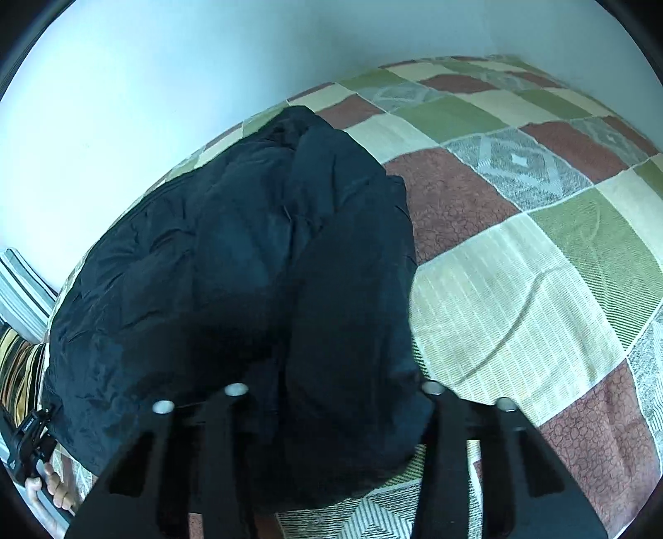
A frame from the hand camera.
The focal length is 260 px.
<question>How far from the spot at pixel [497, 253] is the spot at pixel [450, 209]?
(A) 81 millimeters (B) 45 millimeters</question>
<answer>(B) 45 millimeters</answer>
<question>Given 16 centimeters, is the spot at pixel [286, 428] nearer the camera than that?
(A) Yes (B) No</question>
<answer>(A) Yes</answer>
